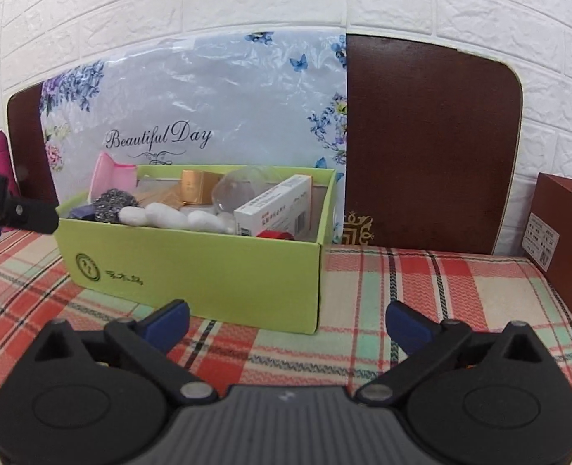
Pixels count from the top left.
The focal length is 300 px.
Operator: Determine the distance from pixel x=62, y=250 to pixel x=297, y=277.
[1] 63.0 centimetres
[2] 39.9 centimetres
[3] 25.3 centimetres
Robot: [3] 25.3 centimetres
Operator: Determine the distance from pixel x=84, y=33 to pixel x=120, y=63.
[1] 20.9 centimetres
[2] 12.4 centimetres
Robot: [2] 12.4 centimetres
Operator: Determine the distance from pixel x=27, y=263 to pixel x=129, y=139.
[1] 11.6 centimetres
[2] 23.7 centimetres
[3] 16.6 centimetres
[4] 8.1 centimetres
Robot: [2] 23.7 centimetres
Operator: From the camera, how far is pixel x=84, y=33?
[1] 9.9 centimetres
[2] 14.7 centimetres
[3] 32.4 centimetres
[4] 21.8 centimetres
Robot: [3] 32.4 centimetres
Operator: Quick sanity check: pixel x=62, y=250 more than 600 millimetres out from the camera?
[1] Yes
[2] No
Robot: [2] No
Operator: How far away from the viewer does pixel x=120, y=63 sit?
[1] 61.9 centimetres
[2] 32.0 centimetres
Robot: [2] 32.0 centimetres
